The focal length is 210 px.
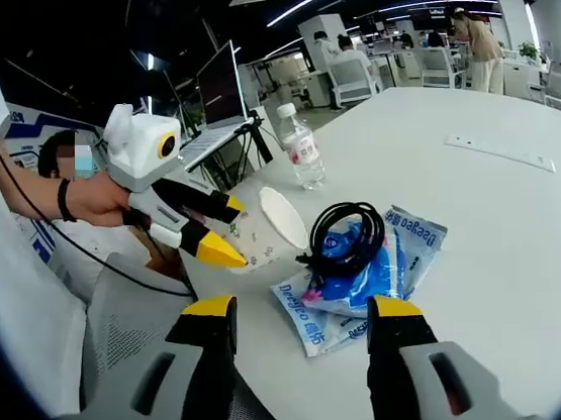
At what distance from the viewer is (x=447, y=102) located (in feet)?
1.714

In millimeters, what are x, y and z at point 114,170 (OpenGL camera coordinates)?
(-163, 36, -159)

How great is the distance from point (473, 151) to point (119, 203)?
1.957 ft

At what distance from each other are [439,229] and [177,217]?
0.942 feet

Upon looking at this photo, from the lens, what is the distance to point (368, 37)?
2708 millimetres

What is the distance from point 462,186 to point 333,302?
29.1 cm

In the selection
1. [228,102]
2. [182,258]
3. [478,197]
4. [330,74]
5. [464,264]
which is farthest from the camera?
[330,74]

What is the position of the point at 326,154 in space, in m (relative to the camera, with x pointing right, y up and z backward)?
(0.120, 0.143, -0.533)

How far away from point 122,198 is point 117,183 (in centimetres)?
1.7

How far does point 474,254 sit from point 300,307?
225 millimetres

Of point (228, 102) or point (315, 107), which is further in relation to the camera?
point (315, 107)

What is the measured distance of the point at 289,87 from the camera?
14.123 feet

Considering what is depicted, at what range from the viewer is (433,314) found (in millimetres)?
160

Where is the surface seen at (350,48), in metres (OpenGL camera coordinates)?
(0.818, 1.974, -1.958)

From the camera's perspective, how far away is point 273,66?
13.942 ft

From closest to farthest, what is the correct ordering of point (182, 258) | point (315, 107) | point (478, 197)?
point (478, 197), point (182, 258), point (315, 107)

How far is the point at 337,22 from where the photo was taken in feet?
10.349

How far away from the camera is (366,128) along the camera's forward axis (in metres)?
0.571

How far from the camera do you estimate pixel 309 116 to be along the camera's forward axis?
3.680 metres

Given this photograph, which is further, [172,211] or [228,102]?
[228,102]

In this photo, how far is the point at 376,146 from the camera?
46.6cm

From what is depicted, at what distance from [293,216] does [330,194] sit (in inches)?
7.61

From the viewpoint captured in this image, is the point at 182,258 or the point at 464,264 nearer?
the point at 464,264
